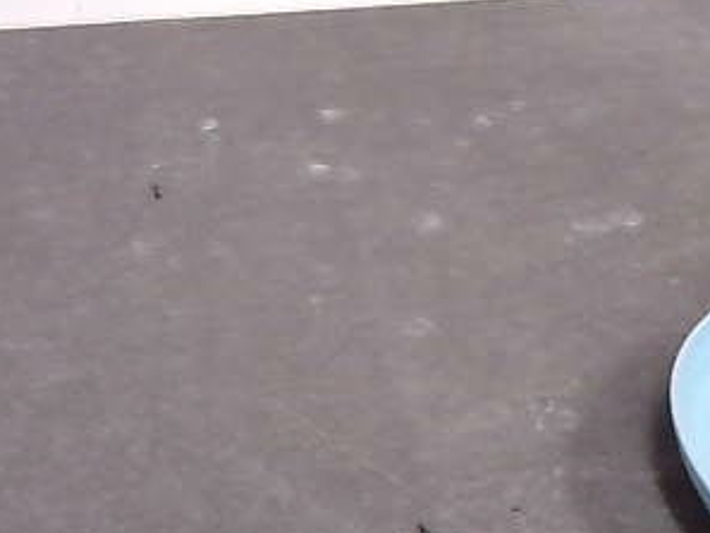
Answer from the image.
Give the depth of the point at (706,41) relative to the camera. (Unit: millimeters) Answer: About 695 millimeters.
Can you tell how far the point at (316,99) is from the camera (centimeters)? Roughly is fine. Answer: About 63 centimeters.
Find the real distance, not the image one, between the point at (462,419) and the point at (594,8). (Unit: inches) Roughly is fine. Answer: About 19 inches.
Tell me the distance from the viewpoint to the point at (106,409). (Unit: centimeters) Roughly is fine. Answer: About 36 centimeters.
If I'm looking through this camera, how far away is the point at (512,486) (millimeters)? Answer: About 321 millimeters.
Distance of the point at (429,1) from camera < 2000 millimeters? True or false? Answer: True.
